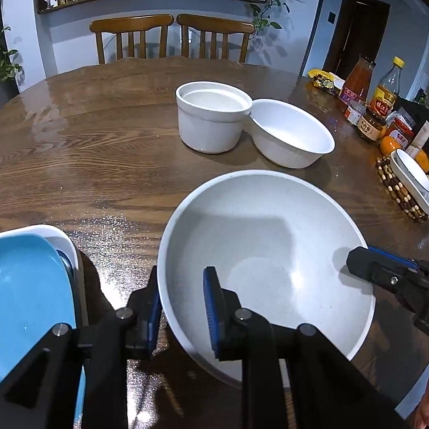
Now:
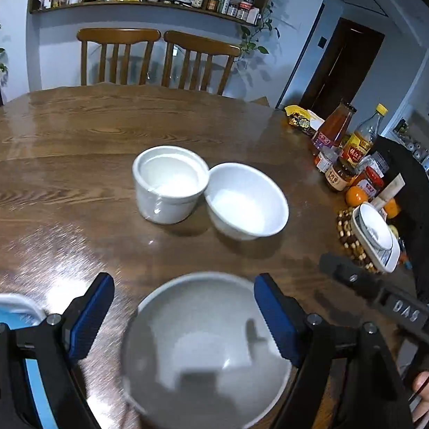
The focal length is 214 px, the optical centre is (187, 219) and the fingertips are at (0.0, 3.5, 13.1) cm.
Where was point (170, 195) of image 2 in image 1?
[218, 110]
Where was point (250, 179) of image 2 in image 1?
[290, 113]
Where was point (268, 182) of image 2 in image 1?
[308, 117]
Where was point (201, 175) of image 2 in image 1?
[244, 104]
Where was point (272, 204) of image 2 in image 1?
[316, 132]
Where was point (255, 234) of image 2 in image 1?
[308, 151]
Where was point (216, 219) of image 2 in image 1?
[267, 139]
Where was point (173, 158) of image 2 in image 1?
[213, 92]
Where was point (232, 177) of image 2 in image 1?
[273, 111]
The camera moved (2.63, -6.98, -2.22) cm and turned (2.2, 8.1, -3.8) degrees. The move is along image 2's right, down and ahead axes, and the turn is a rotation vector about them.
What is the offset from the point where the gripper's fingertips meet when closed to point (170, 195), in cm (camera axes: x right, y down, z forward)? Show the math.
In image 1: (218, 110)
Lens distortion: too large to triangulate
Depth by eye ~ 20.9 cm
Right of the camera = (x - centre x) * depth / focal length = (170 - 187) * 20.9 / 214 = -1.7 cm
Down from the camera = (y - centre y) * depth / focal length = (195 - 219) * 20.9 / 214 = -2.3 cm
From the fingertips = (right, down, depth) - fingertips = (-1.7, -2.3, 20.9) - (0.0, 3.5, 13.1) = (-1.7, -5.8, 7.8) cm
Between the fingers? no
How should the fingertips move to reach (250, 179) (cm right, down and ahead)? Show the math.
In image 1: (290, 113)
Lens distortion: too large to triangulate
Depth by eye ~ 29.5 cm
Right of the camera ~ 9.1 cm
Down from the camera ~ -5.8 cm
From the fingertips = (right, down, depth) - fingertips = (9.1, -5.8, 29.5) - (0.0, 3.5, 13.1) = (9.1, -9.3, 16.4) cm
Between the fingers? no
